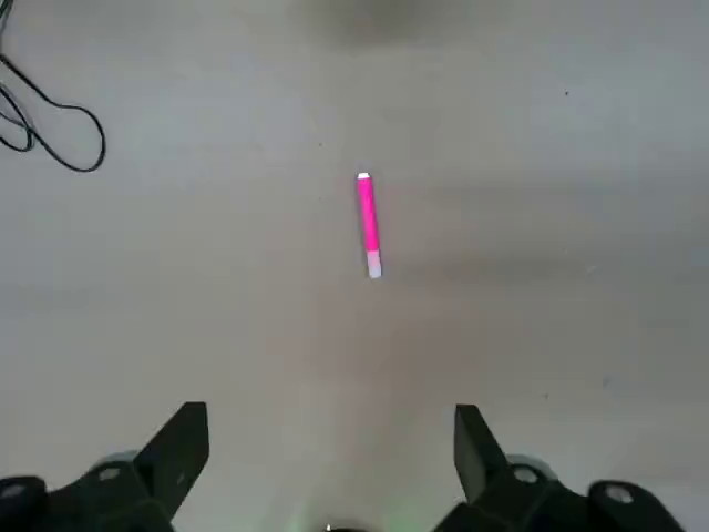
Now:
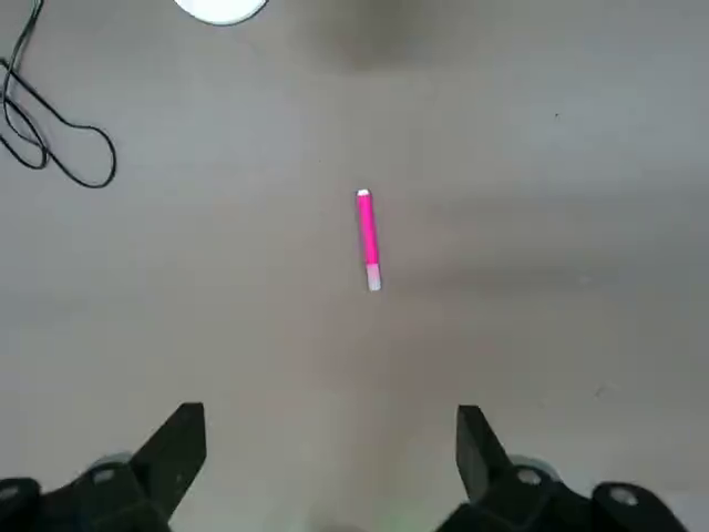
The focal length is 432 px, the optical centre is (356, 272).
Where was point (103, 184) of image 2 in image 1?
[92, 167]
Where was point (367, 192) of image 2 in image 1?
[367, 175]
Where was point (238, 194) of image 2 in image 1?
[233, 178]
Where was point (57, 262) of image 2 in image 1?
[45, 248]
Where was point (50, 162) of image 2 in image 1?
[36, 144]
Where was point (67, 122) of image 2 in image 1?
[52, 102]
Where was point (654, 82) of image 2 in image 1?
[668, 61]
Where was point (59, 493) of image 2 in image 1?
on the gripper
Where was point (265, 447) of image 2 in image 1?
[262, 438]
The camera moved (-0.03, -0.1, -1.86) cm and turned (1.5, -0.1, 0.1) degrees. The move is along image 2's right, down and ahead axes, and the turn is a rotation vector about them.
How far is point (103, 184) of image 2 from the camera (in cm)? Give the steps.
Same point in image 1: (92, 167)
Lens distortion: small
With the camera's turn undone = (92, 167) rotated by (-1.5, 0.1, -0.1) degrees = (94, 179)
Shift in x = 94 − 103 = -9 px, too small to triangulate
Estimated depth ≈ 55.3 cm
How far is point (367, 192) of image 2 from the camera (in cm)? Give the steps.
Same point in image 1: (367, 175)
Lens distortion: small
With the camera's turn undone = (367, 175) rotated by (-1.5, 0.1, -0.1) degrees = (368, 187)
Shift in y = 187 − 192 = -5 px, too small to triangulate
Estimated depth ≈ 54.7 cm
